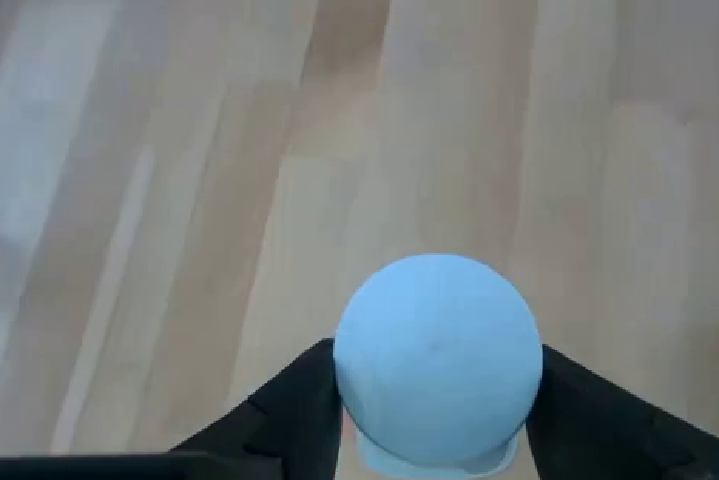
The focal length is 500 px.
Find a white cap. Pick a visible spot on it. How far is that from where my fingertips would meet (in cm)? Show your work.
Where the fingertips would meet: pixel (441, 369), depth ≈ 11.0 cm
White cap: pixel (437, 334), depth ≈ 9.1 cm
Ahead = object depth − fingertip depth = 9.1 − 11.0 = -1.9 cm
Right of the fingertips ≈ -0.2 cm
Down from the fingertips ≈ -1.0 cm
Straight-line distance = √(ahead² + right² + down²) = √((-1.9)² + (-0.2)² + (-1.0)²) = 2.2 cm
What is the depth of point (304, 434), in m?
0.069
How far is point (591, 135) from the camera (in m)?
0.288
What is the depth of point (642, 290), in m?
0.265
